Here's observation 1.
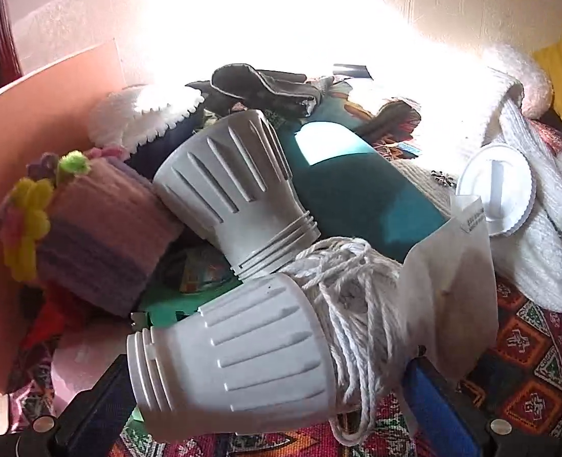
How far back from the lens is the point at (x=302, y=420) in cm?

about 9.3 centimeters

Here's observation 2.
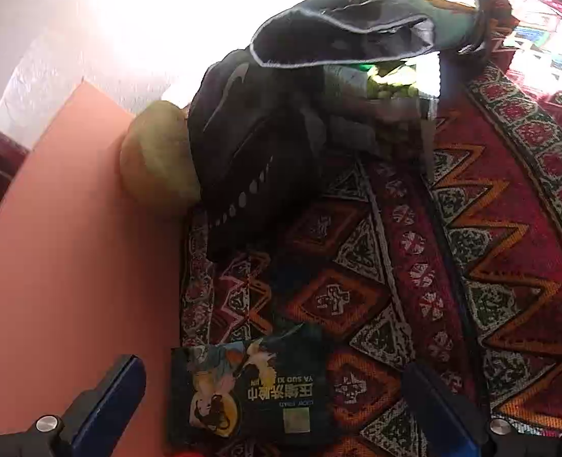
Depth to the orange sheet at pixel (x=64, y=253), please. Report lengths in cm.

about 14.6 centimeters

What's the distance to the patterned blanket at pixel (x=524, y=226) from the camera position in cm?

about 9.2 centimeters

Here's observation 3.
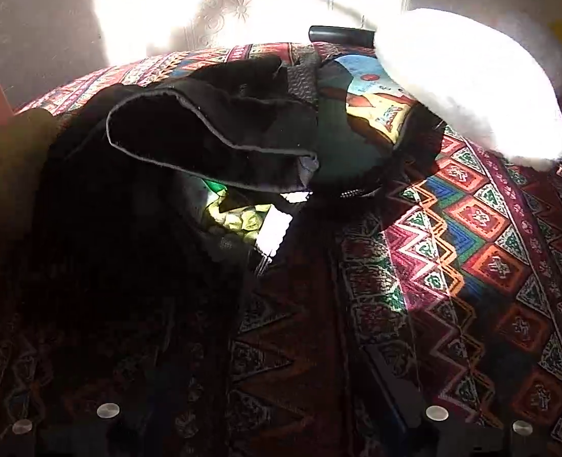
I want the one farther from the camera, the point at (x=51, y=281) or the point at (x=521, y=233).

the point at (x=521, y=233)

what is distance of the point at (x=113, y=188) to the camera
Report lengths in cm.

about 14.5 centimeters

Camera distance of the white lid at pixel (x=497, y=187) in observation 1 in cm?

about 16.8 centimeters

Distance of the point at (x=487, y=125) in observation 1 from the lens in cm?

about 19.5 centimeters

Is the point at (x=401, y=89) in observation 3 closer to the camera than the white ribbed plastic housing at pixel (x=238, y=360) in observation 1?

no

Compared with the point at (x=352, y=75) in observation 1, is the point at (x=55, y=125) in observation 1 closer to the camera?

yes

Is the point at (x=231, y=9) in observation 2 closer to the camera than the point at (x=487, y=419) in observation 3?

no

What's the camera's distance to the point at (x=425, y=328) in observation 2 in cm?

about 9.9 centimeters

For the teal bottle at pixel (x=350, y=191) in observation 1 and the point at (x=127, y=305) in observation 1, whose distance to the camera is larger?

the teal bottle at pixel (x=350, y=191) in observation 1

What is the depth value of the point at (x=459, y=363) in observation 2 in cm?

about 8.6 centimeters

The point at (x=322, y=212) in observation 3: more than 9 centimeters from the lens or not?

yes

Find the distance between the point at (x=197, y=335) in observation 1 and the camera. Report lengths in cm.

about 10.3 centimeters

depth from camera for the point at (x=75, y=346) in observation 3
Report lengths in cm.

about 12.1 centimeters

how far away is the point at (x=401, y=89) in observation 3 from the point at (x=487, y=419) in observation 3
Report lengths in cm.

about 22.6 centimeters

